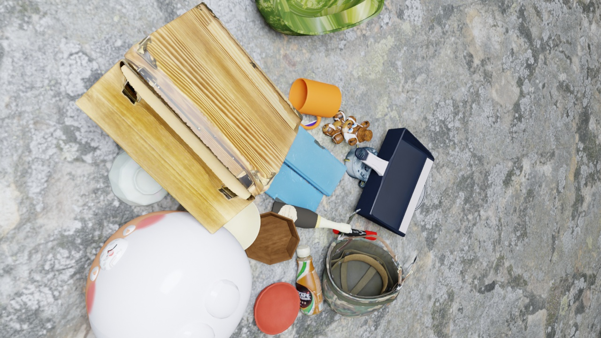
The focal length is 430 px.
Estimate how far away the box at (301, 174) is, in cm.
100.2
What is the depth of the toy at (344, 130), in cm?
103.9
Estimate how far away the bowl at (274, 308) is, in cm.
99.9
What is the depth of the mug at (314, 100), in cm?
99.4
